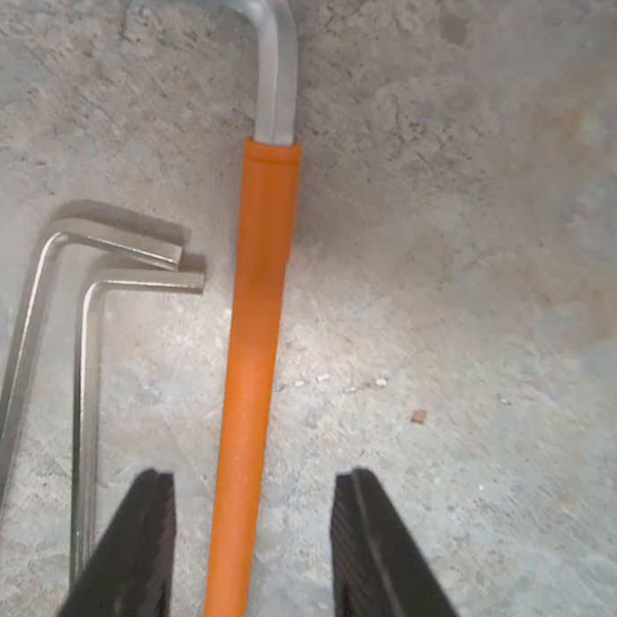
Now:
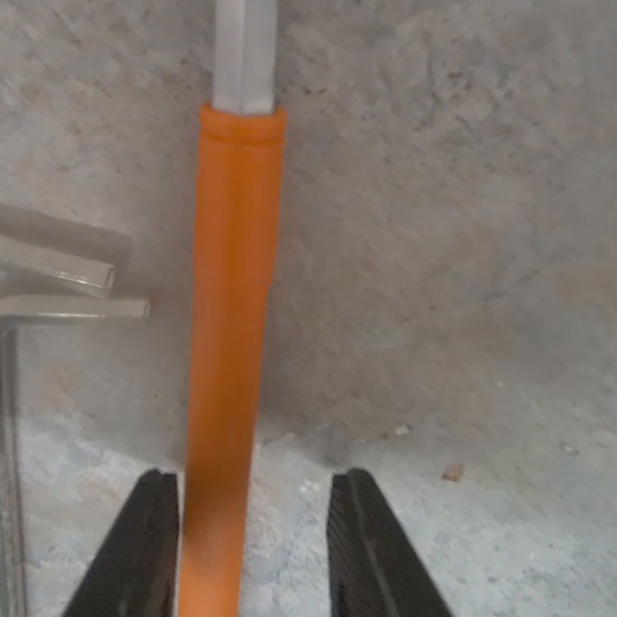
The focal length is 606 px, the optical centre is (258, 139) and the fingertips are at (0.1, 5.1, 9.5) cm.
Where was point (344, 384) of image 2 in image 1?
[339, 344]
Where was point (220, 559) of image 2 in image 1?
[244, 489]
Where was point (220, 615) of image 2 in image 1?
[242, 539]
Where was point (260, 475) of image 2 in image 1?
[276, 415]
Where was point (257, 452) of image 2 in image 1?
[274, 398]
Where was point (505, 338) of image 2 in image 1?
[454, 312]
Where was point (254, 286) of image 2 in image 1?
[277, 268]
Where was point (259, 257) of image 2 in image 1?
[281, 246]
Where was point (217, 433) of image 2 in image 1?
[245, 383]
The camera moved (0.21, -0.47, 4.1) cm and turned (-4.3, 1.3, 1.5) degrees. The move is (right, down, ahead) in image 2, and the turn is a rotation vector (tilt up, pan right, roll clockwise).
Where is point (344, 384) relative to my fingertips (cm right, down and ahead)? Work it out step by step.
In image 1: (339, 344)
Lens distortion: small
Corrected for the turn = (339, 344) rotated by (4.3, -1.3, -1.5) degrees = (328, 292)
Shift in y = 292 - 384 = -92 px
Pixels from centre = 292 - 139 = 153 px
Depth = (focal length * move down - pixels from centre * move ahead) / shift = (606 * (-0.47) - 153 * 4.1) / (-92) = (-284.82 - 627.3) / (-92) = -912.12 / (-92) = 9.9 cm
Right of the camera ≈ 1.4 cm
Down from the camera ≈ 3.7 cm
From the fingertips = (right, down, depth) - fingertips = (1.4, 3.7, 9.9) - (0.1, 5.1, 9.5) = (1.3, -1.4, 0.4) cm
Between the fingers? maybe
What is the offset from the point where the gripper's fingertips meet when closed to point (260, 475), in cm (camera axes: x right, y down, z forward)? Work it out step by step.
In image 1: (276, 415)
Lens distortion: small
Corrected for the turn = (276, 415) rotated by (4.3, -1.3, -1.5) degrees = (268, 361)
Shift in y = 361 - 475 = -114 px
Pixels from centre = 361 - 139 = 222 px
Depth = (focal length * move down - pixels from centre * move ahead) / shift = (606 * (-0.47) - 222 * 4.1) / (-114) = (-284.82 - 910.2) / (-114) = -1195.02 / (-114) = 10.5 cm
Right of the camera ≈ 0.0 cm
Down from the camera ≈ 5.4 cm
From the fingertips = (right, down, depth) - fingertips = (0.0, 5.4, 10.5) - (0.1, 5.1, 9.5) = (-0.1, 0.3, 1.0) cm
Between the fingers? maybe
